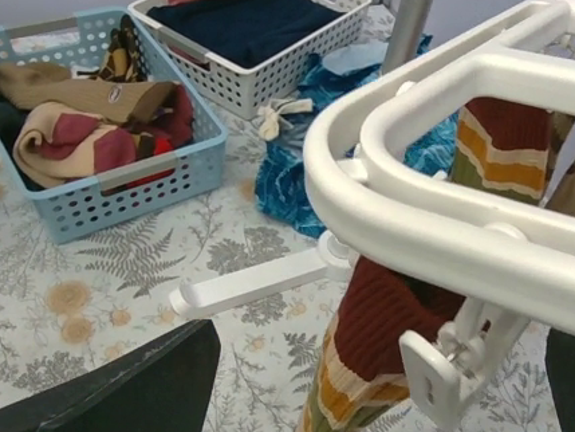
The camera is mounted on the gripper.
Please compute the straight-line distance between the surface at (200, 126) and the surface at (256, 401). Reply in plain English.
It's about 13.1 in.
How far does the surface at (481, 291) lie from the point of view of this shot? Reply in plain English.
Maybe 4.6 in.
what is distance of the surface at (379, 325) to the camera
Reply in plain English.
Maybe 7.7 in.
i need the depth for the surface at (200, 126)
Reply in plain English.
The surface at (200, 126) sits about 28.0 in away.
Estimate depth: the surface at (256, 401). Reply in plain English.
About 21.1 in.
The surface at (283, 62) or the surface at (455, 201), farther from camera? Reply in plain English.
The surface at (283, 62).
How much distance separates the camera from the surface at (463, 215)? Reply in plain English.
I'd estimate 4.8 in.
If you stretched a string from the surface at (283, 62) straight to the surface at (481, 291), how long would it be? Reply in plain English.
roughly 27.6 in
